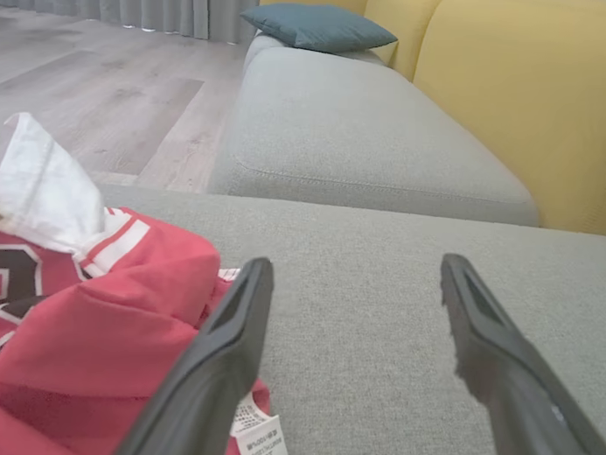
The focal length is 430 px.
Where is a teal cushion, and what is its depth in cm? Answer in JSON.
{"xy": [321, 28], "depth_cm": 160.7}
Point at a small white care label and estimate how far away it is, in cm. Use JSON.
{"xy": [254, 430], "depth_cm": 20.3}
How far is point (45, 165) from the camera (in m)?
0.238
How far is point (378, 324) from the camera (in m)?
0.316
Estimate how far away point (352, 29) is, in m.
1.680
